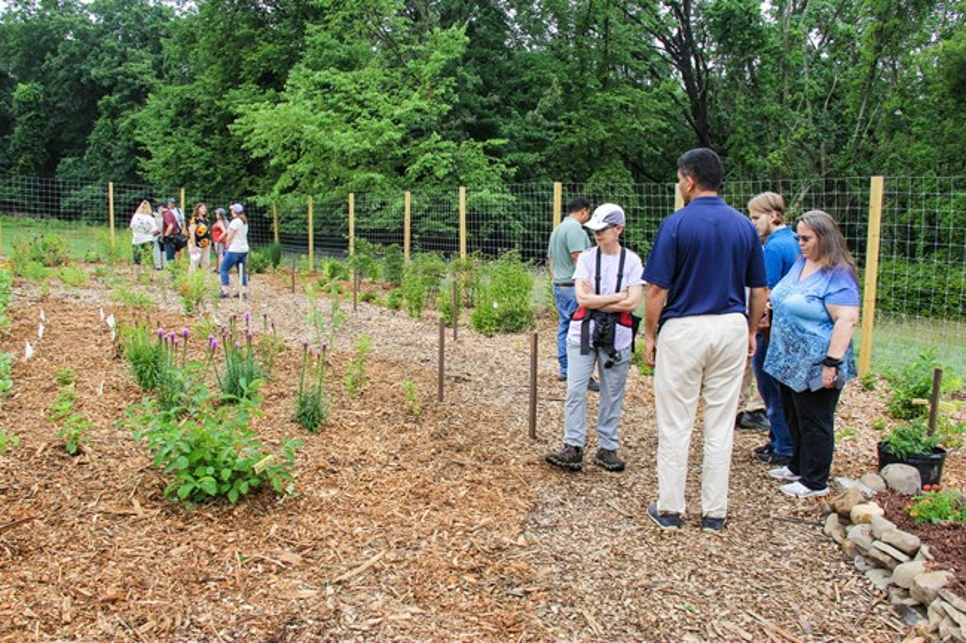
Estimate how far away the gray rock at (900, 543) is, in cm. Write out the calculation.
Edge pixels: (883, 531), (919, 549)
Real span ≈ 16.8 cm
Apparent span = √((919 - 883)² + (549 - 531)²) = 40 px
Focal length ≈ 790 px
Depth = focal length × real span / apparent span = 790 × 16.8 / 40 = 331.8 cm
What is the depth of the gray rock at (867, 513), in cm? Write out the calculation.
Edge pixels: (849, 518), (884, 510)
Real span ≈ 16.5 cm
Apparent span = √((884 - 849)² + (518 - 510)²) = 36 px
Depth = focal length × real span / apparent span = 790 × 16.5 / 36 = 362.1 cm
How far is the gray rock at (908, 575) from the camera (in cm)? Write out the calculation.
Edge pixels: (919, 560), (897, 586)
Real span ≈ 13.8 cm
Apparent span = √((919 - 897)² + (586 - 560)²) = 34 px
Depth = focal length × real span / apparent span = 790 × 13.8 / 34 = 320.6 cm
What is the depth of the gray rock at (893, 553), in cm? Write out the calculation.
Edge pixels: (874, 540), (909, 561)
Real span ≈ 17.3 cm
Apparent span = √((909 - 874)² + (561 - 540)²) = 41 px
Depth = focal length × real span / apparent span = 790 × 17.3 / 41 = 333.3 cm
